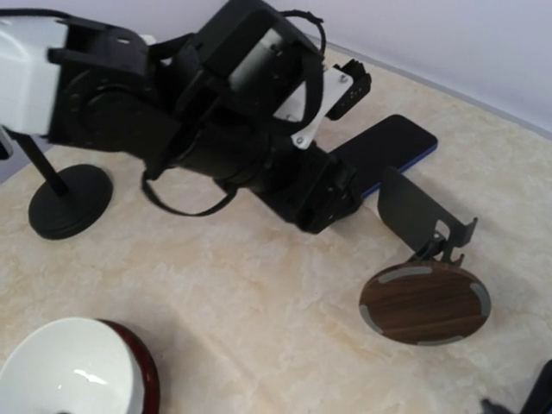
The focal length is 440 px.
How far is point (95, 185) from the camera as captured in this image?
51.1 cm

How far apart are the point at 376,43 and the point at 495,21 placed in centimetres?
19.6

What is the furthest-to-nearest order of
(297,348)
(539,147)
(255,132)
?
(539,147) > (297,348) > (255,132)

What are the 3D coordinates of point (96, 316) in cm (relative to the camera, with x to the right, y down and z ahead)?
(-17.1, 10.6, 40.5)

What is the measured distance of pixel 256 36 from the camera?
0.822ft

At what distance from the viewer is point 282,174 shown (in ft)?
1.14

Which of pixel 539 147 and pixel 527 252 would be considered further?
pixel 539 147

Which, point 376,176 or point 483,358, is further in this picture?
point 376,176

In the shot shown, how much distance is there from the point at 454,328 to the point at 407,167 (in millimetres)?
196

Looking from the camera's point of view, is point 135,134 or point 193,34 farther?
point 193,34

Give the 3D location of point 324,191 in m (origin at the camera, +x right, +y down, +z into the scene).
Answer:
(0.043, -0.013, 0.355)

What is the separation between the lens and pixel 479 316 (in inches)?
11.55

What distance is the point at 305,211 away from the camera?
0.36 metres

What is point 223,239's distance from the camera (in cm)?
43.9

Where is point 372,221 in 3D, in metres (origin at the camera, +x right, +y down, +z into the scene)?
(0.097, 0.013, 0.420)

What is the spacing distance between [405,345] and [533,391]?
10.5 centimetres

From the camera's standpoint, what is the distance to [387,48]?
1.961 feet

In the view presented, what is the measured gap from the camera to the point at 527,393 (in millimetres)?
288

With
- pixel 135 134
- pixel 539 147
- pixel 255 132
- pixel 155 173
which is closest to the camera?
pixel 135 134

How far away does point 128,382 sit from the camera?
281 mm

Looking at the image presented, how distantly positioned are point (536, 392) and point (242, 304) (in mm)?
250

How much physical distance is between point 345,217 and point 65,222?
0.31m

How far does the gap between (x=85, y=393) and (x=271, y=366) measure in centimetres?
14.9
